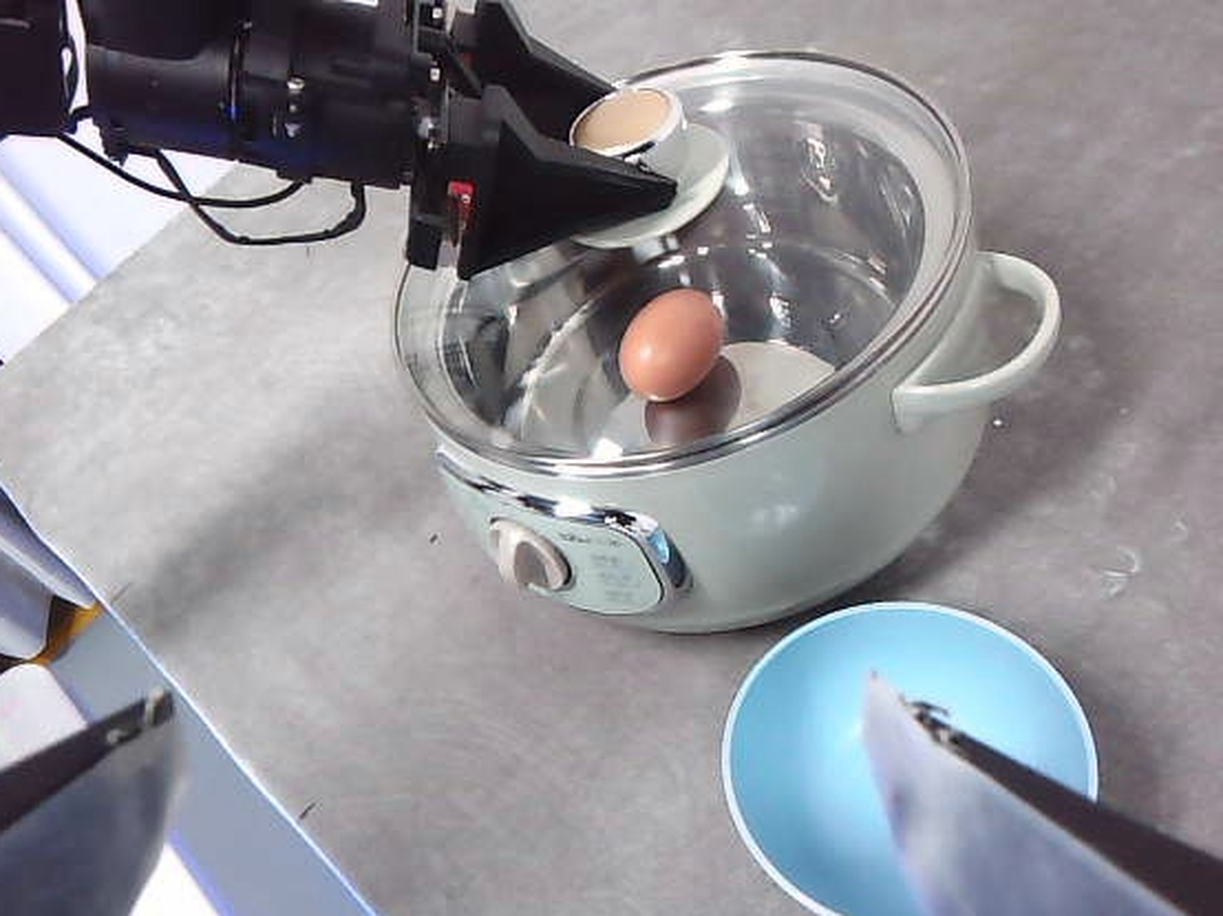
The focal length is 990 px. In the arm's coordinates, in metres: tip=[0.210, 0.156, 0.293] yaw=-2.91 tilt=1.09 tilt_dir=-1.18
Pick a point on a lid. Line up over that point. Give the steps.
Lid: at (694, 263)
Where the gripper would land: below the picture
Error right in the picture ≈ 0.025 m
Error up in the picture ≈ 0.352 m
Picture right, in the arm's axes = (cos(yaw), sin(yaw)) = (cos(-2.91), sin(-2.91)) = (-0.973, -0.230)
Picture up, in the arm's axes = (-sin(yaw), cos(yaw)) = (0.230, -0.973)
Move = error right × picture right + error up × picture up = 0.025 × (-0.973, -0.230) + 0.352 × (0.230, -0.973) = (0.057, -0.348) m
New position = tip + move = (0.210, 0.156) + (0.057, -0.348) = (0.267, -0.192) m
Distance to move = √(0.057² + (-0.348)²) = 0.353 m
Already lined up (within 0.02 m)? 0.353 ≥ 0.02, so no
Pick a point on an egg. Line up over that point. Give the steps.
Egg: at (672, 343)
Where the gripper would land: below the picture
Error right in the picture ≈ 0.011 m
Error up in the picture ≈ 0.286 m
Picture right, in the arm's axes = (cos(yaw), sin(yaw)) = (cos(-2.91), sin(-2.91)) = (-0.973, -0.230)
Picture up, in the arm's axes = (-sin(yaw), cos(yaw)) = (0.230, -0.973)
Move = error right × picture right + error up × picture up = 0.011 × (-0.973, -0.230) + 0.286 × (0.230, -0.973) = (0.055, -0.281) m
New position = tip + move = (0.210, 0.156) + (0.055, -0.281) = (0.265, -0.125) m
Distance to move = √(0.055² + (-0.281)²) = 0.286 m
Already lined up (within 0.02 m)? 0.286 ≥ 0.02, so no
